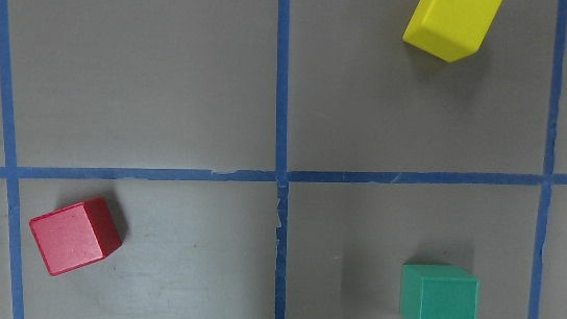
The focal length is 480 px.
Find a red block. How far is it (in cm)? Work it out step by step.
Location: (77, 236)
Edge pixels: (38, 249), (112, 223)
Size in the image = √((112 − 38)² + (249 − 223)²) = 78 px
Real size ≈ 6.2 cm
Depth = focal length × real size / size in the image = 480 × 6.2 / 78 = 38.2 cm
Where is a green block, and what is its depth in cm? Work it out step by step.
Location: (439, 294)
Edge pixels: (400, 299), (477, 299)
Size in the image = 477 − 400 = 77 px
Real size ≈ 6.5 cm
Depth = focal length × real size / size in the image = 480 × 6.5 / 77 = 40.5 cm
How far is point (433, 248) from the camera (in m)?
0.442
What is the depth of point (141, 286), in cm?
44.1
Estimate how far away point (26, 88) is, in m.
0.413
